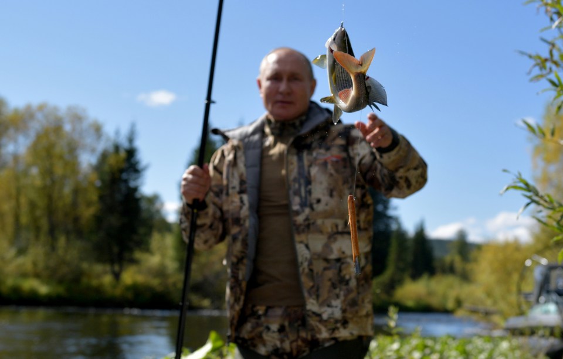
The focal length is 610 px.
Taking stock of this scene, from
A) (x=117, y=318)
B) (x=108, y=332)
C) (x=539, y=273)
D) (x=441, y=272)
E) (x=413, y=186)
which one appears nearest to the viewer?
(x=413, y=186)

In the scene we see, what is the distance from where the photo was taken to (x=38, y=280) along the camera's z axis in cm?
3134

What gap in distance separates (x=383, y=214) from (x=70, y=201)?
107 ft

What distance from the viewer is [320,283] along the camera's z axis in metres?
2.29

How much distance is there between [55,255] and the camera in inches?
1308

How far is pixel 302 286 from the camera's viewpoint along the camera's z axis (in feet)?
7.55

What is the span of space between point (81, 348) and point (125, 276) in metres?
21.5

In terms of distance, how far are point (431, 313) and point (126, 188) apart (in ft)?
73.3

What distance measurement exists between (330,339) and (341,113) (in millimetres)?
1454

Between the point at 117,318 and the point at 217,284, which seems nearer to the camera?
the point at 117,318

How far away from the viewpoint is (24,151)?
3328cm

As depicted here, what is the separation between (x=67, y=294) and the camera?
30.8m

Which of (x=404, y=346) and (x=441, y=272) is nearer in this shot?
(x=404, y=346)

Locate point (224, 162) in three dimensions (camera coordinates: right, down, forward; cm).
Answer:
(-25, -7, 267)

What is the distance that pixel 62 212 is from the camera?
117 ft

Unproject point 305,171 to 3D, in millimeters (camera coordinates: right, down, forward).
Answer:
(94, -30, 2408)

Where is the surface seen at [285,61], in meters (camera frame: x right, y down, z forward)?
(0.02, -0.48, 2.45)

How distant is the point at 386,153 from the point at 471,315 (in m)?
21.7

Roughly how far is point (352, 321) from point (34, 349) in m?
11.9

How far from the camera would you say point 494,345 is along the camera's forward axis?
691 centimetres

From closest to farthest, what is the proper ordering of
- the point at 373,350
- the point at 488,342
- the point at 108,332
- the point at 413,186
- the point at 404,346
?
1. the point at 413,186
2. the point at 373,350
3. the point at 404,346
4. the point at 488,342
5. the point at 108,332

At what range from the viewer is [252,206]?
246 cm

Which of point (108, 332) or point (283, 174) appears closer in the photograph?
point (283, 174)
